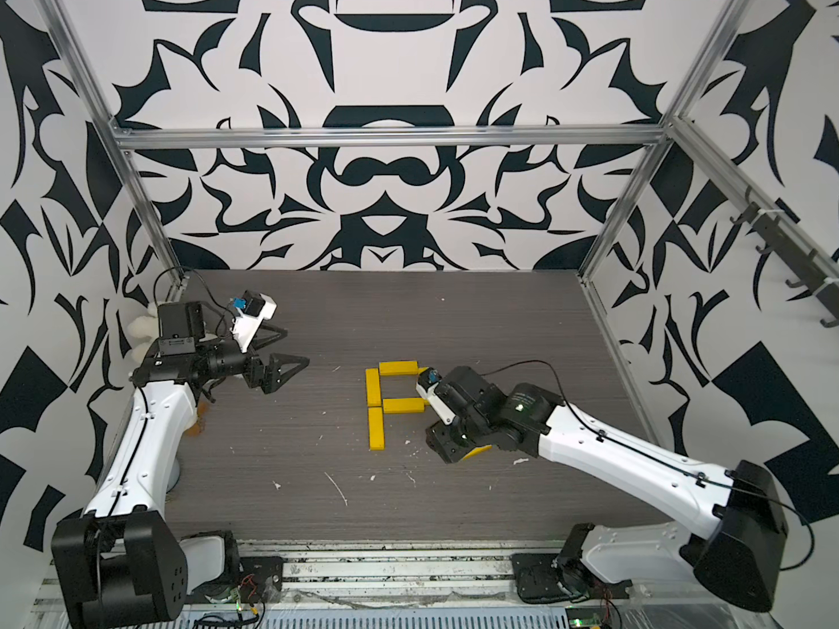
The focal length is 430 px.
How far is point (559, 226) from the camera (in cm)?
115.2
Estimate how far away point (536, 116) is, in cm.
93.2
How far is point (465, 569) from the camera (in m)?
0.77
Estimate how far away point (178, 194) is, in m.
1.07
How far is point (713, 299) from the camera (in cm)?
83.4
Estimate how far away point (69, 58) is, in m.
0.80
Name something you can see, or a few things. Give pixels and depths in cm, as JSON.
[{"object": "aluminium horizontal frame bar", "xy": [212, 136], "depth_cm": 94.4}, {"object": "aluminium corner frame post", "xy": [726, 30], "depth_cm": 77.8}, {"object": "aluminium left frame post", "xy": [56, 24], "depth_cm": 76.1}]
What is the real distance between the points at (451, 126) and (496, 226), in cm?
32.7
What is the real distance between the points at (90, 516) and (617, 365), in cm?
112.7
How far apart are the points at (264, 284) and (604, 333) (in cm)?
94.0
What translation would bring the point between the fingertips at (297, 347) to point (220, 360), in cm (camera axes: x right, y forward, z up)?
-10.4, -9.3, -1.5
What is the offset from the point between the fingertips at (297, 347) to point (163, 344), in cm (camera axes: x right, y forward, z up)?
-17.1, -13.9, 1.4
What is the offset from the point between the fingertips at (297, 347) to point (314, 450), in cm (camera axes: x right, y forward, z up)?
1.4, 14.7, -22.8
